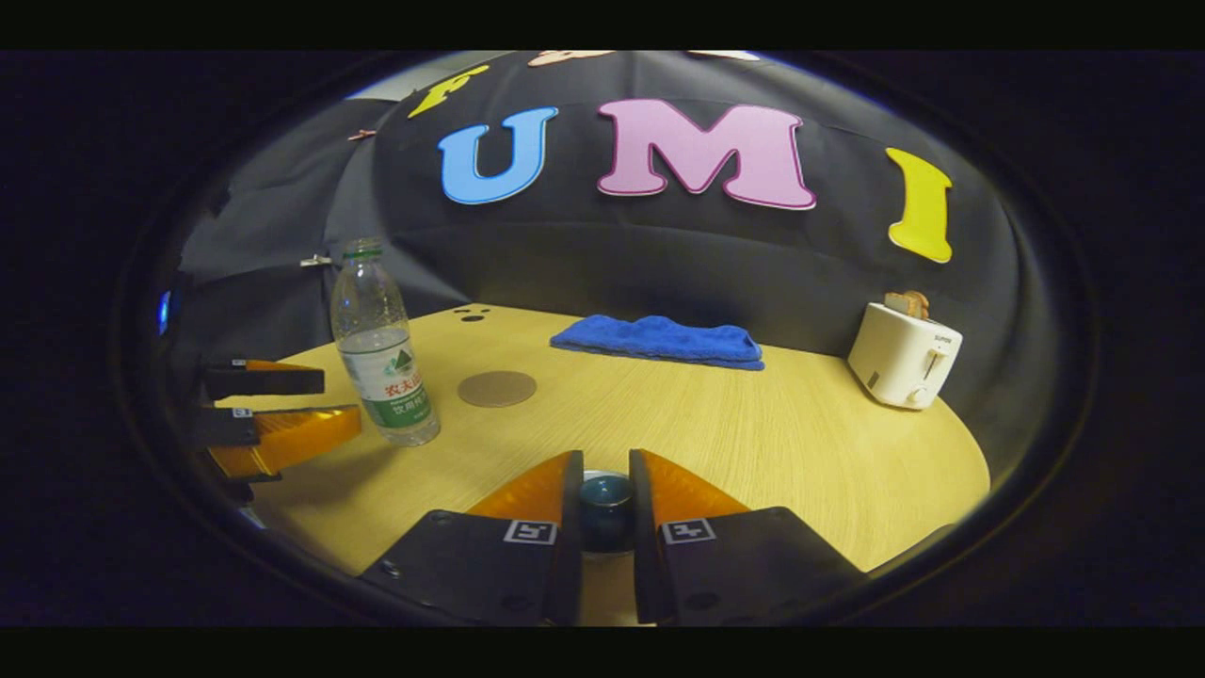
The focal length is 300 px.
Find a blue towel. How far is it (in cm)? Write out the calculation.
Pixel: (659, 341)
Opposite edges: (565, 328), (761, 349)
Span in the image = sqrt((761 - 565)^2 + (349 - 328)^2) = 197 px
True span ≈ 36.7 cm
Depth = focal length * true span / span in the image = 300 * 36.7 / 197 = 55.9 cm
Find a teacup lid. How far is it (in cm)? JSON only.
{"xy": [605, 499], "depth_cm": 10.2}
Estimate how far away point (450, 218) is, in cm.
66.4
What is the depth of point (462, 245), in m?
0.695
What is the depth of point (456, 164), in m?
0.576
